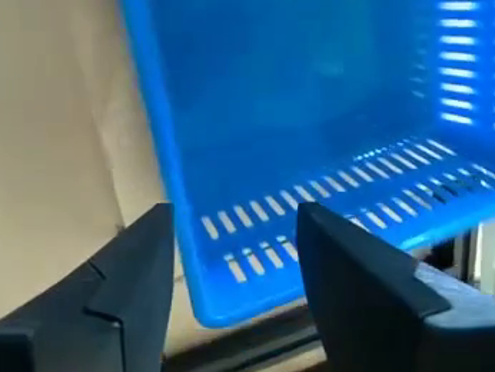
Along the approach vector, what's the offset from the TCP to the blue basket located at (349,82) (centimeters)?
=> 13.9 centimeters
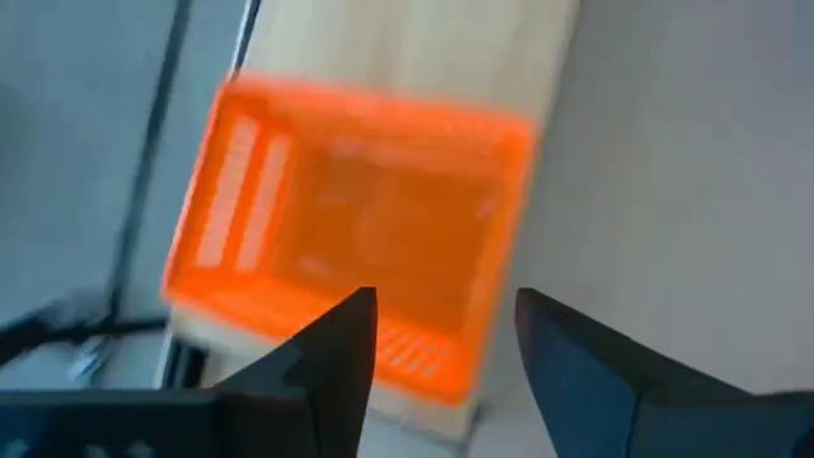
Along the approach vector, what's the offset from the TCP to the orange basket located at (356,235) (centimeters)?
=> 13.1 centimeters
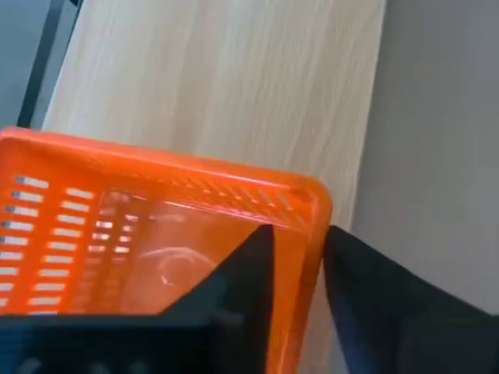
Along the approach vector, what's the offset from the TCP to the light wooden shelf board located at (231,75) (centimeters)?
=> 11.2 centimeters
